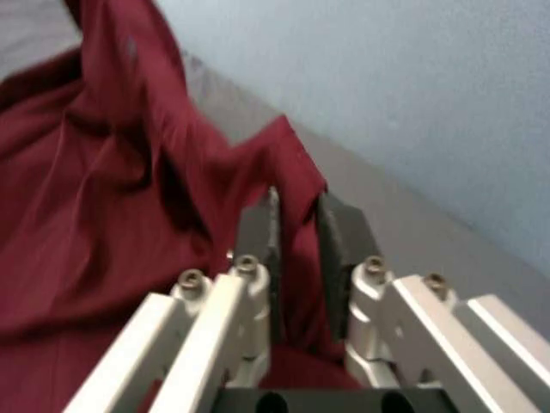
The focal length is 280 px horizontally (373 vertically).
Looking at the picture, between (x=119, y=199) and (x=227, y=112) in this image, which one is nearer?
(x=119, y=199)

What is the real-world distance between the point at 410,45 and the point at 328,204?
0.432 m

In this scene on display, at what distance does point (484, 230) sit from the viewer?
0.453 metres

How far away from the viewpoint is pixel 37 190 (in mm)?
310

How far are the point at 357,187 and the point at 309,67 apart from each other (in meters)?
0.213

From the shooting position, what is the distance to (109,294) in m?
0.254

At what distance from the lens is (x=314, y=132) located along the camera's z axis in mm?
572

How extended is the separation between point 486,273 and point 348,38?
1.172 ft

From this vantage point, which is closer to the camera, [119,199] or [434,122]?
[119,199]

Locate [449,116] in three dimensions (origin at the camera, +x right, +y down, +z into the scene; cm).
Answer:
(28.3, -11.0, 43.9)

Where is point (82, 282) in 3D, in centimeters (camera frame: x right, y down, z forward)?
(-17.5, 5.1, 25.5)

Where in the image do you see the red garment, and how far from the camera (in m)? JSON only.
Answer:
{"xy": [102, 214], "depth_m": 0.298}

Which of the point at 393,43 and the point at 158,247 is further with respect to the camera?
the point at 393,43

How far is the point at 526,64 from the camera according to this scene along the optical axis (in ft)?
1.219

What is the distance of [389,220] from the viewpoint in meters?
0.426

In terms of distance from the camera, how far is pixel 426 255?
1.273 ft

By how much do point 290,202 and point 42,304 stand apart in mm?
251

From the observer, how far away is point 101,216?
297 mm
